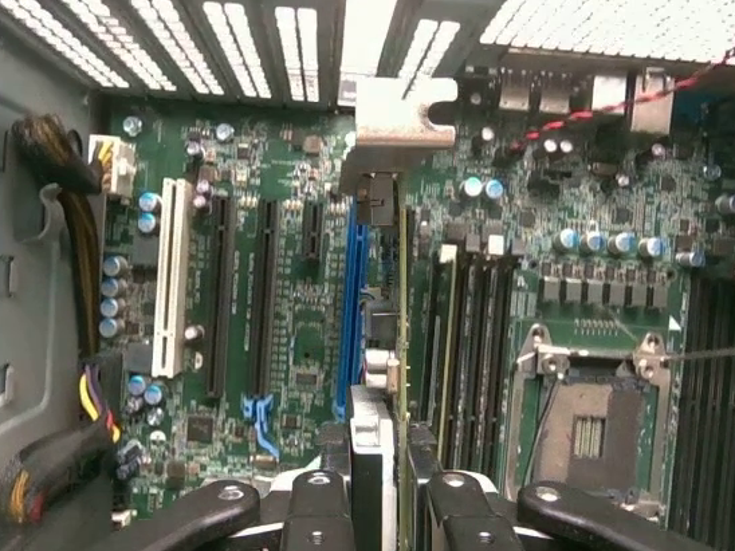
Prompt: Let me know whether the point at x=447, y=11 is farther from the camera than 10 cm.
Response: yes

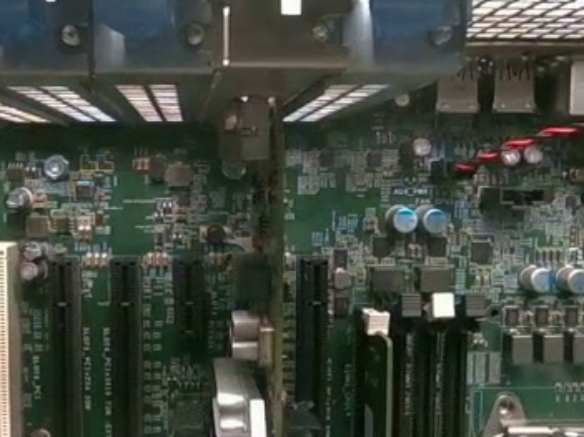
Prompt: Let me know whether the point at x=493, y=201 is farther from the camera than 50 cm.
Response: no

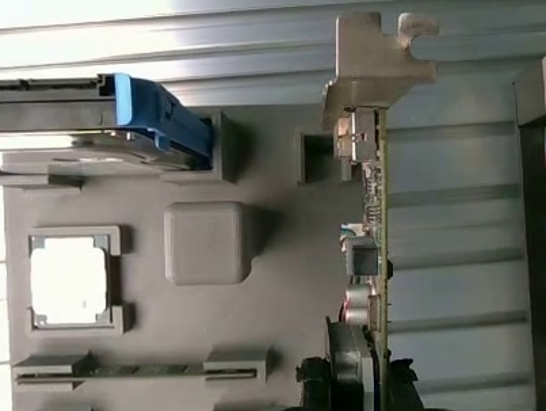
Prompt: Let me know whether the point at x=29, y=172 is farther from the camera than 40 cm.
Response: no

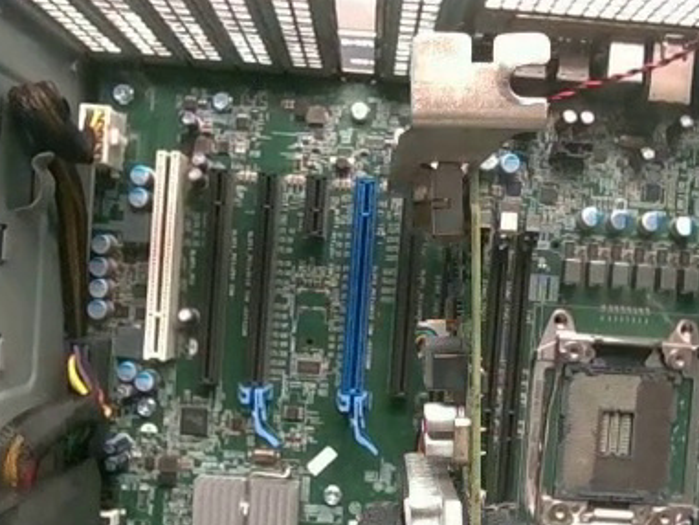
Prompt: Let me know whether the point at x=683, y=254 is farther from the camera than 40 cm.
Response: no

